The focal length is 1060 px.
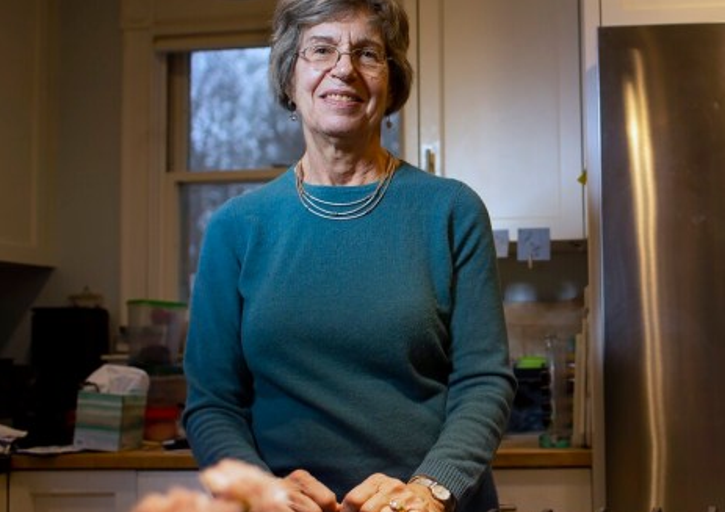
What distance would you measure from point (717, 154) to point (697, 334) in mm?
377

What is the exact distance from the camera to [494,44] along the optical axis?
278 cm

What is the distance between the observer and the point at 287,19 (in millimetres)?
1496

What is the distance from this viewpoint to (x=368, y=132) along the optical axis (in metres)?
1.49

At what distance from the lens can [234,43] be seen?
3459 millimetres

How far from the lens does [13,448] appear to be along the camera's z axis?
8.94 feet

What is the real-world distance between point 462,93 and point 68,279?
4.82 ft

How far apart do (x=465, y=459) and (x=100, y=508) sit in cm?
163

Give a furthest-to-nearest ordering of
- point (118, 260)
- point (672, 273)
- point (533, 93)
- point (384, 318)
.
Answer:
point (118, 260) → point (533, 93) → point (672, 273) → point (384, 318)

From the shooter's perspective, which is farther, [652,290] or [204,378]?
[652,290]

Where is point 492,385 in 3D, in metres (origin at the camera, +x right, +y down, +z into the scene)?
(0.17, 0.17, 1.37)

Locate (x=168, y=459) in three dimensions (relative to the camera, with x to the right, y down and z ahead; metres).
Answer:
(-0.47, 0.50, 2.59)

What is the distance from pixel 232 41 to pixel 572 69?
1209 mm

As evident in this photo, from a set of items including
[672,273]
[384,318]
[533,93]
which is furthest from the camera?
[533,93]

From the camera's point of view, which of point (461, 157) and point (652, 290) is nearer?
point (652, 290)

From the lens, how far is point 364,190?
4.86ft

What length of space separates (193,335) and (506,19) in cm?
163

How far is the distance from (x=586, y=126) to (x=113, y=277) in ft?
5.28

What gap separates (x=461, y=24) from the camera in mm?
2791

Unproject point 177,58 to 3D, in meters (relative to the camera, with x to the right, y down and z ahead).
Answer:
(-0.60, -0.64, 3.56)

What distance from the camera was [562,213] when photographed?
2.72 meters

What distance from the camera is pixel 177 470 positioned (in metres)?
2.60

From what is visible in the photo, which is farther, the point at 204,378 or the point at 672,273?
the point at 672,273
